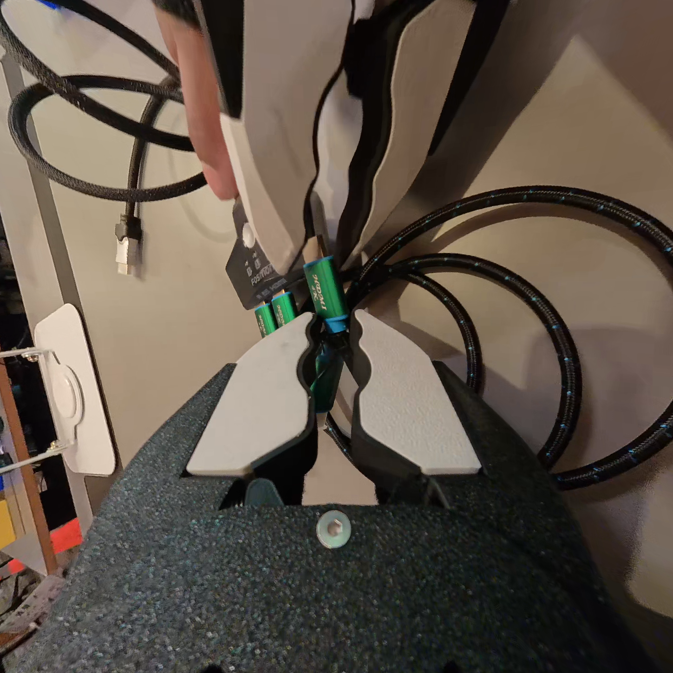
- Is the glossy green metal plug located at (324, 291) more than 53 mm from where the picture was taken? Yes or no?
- yes
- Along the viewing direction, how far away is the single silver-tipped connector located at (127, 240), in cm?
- Somewhere near 26.8 cm.
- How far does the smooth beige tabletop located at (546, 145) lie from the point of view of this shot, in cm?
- About 12.6 cm.
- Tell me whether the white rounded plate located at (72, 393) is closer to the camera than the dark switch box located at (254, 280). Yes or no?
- no
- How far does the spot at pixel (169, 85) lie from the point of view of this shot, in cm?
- That's 23.0 cm.
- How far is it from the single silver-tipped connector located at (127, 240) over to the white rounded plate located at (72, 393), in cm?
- The distance is about 25.3 cm.
